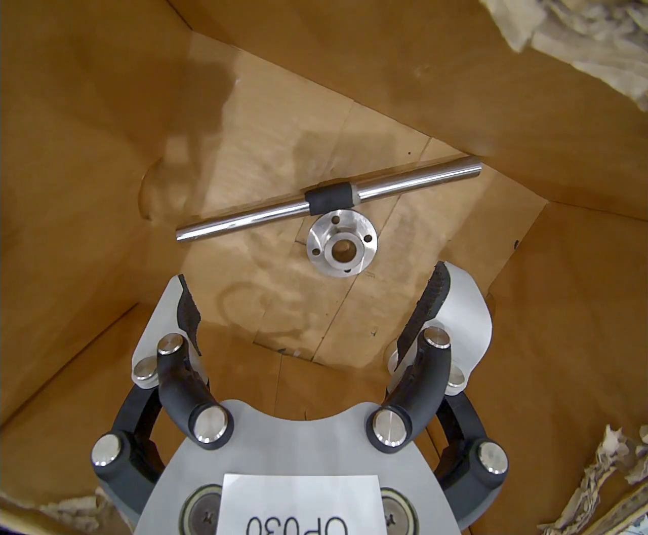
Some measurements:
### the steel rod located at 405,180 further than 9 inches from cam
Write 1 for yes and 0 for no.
0

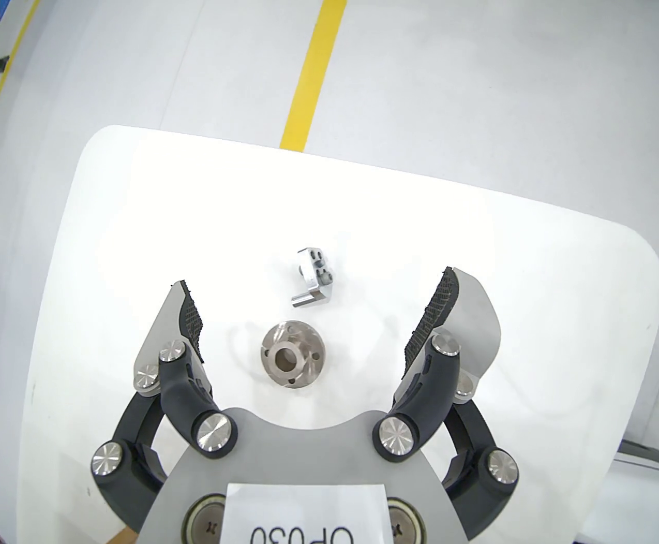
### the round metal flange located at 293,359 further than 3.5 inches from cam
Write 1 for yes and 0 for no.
1

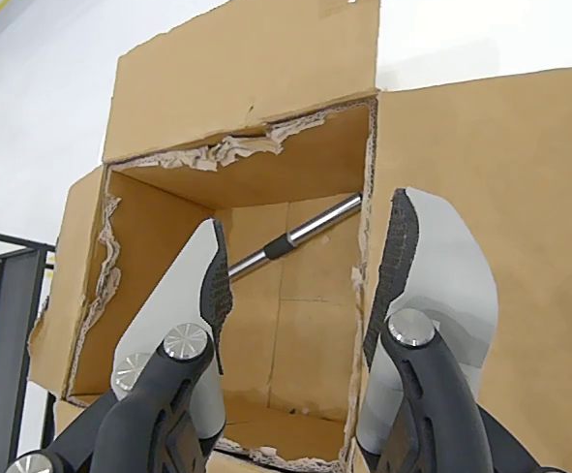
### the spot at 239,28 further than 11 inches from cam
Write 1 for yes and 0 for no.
1

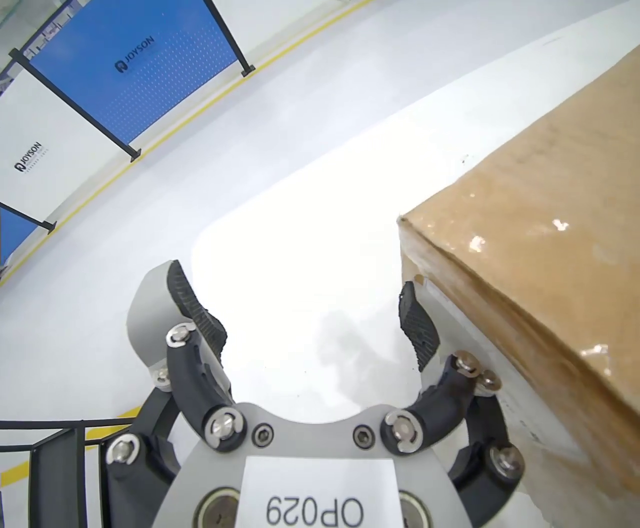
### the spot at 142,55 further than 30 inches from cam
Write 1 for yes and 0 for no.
1

